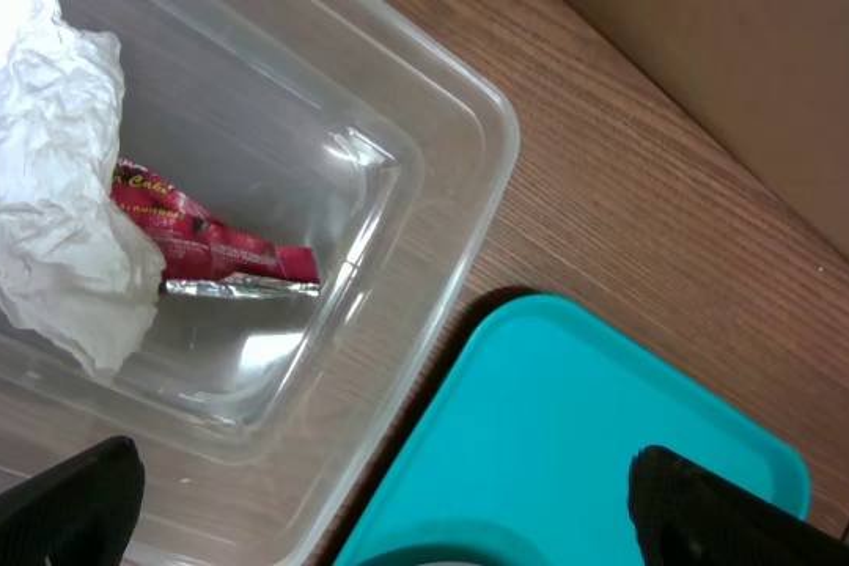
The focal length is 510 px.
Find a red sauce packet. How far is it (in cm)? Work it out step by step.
Position in the image: (224, 264)
Endpoints: (185, 293), (221, 221)
Size in pixels = √((221 − 185)² + (293 − 221)²) = 80 px
Actual size ≈ 3.4 cm
Distance from the camera = focal length × actual size ÷ size in pixels = 510 × 3.4 ÷ 80 = 21.7 cm
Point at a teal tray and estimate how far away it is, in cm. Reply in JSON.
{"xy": [503, 489], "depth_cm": 31.3}
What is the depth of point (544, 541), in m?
0.33
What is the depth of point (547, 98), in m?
0.29
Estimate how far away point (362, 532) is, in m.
0.28
